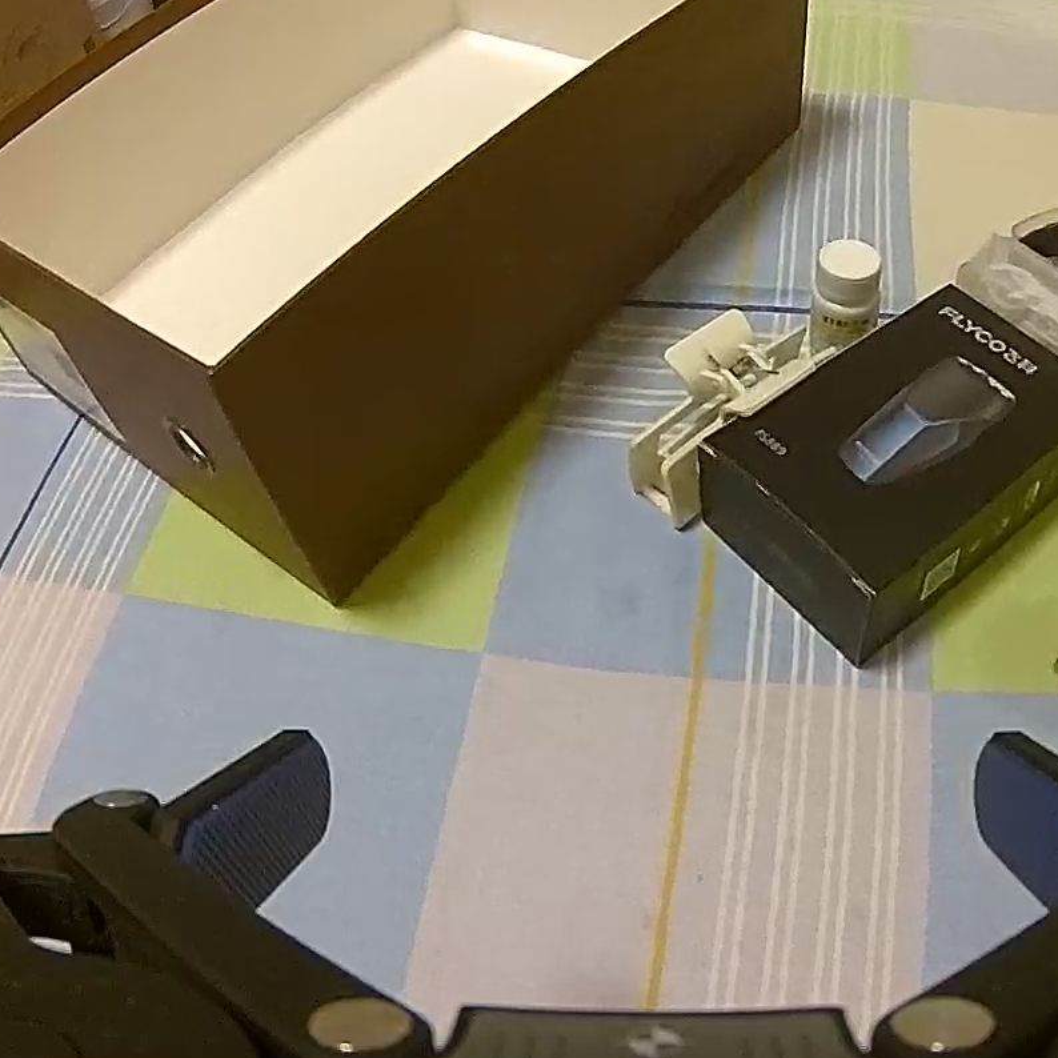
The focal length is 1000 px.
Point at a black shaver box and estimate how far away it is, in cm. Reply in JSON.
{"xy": [886, 475], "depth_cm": 30.6}
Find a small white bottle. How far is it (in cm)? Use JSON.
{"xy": [849, 271], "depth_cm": 36.7}
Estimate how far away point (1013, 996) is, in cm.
6.2
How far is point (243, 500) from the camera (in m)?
0.31
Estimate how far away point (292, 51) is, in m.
0.48
